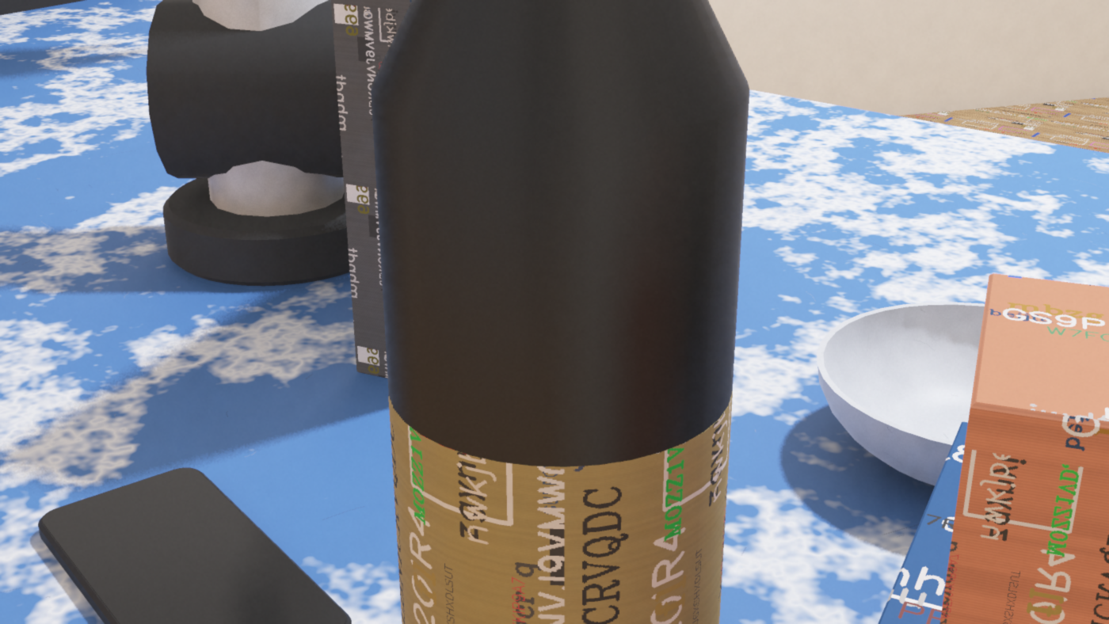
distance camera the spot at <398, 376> 0.322 m
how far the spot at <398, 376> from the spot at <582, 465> 0.051 m
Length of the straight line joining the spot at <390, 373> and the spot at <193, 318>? 0.460 m
